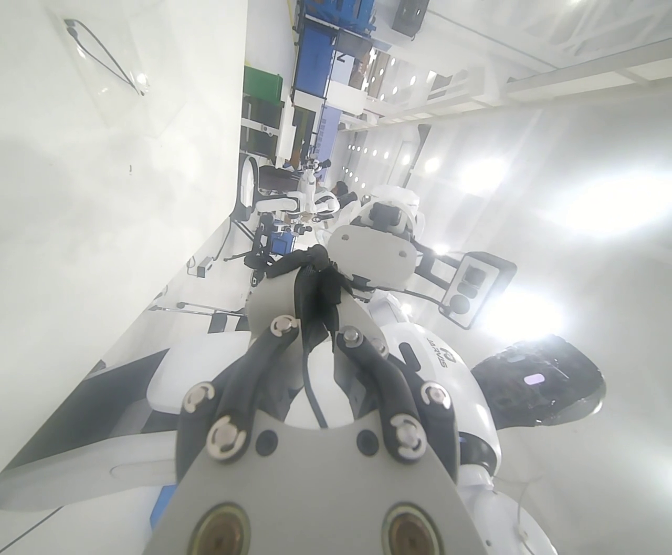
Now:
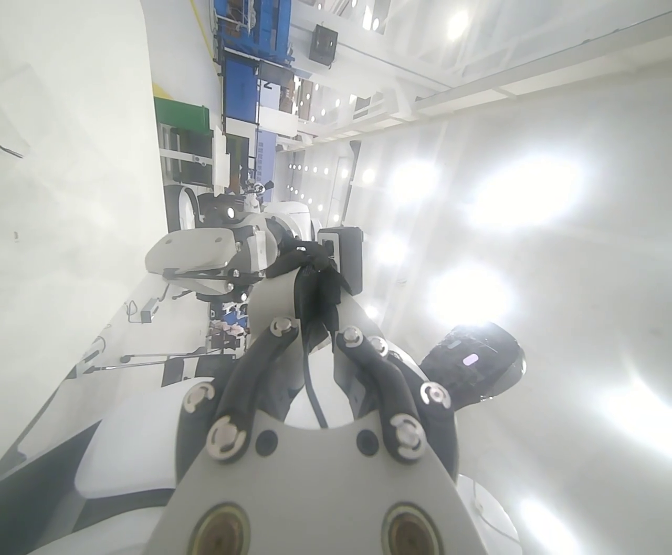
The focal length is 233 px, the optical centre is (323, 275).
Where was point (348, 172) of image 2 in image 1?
[410, 158]
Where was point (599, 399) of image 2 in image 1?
[668, 462]
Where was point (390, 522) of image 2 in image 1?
on the gripper
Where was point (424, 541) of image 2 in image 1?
on the gripper
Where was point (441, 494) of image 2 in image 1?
on the gripper
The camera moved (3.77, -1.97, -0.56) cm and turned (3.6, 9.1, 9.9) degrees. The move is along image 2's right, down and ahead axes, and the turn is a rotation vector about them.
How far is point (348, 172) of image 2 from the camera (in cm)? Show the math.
Same point in image 1: (410, 158)
Lens distortion: small
Corrected for the turn = (410, 158) rotated by (-3.6, -9.1, -9.9) degrees = (350, 171)
Shift in x = 350 - 348 = 2 px, too small to triangulate
Estimated depth ≈ 610.0 cm
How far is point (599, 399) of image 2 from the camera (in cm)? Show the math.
Same point in image 1: (668, 462)
Lens distortion: small
Corrected for the turn = (668, 462) rotated by (-3.6, -9.1, -9.9) degrees = (604, 396)
Shift in x = 604 - 599 = 5 px, too small to triangulate
Estimated depth ≈ 182.7 cm
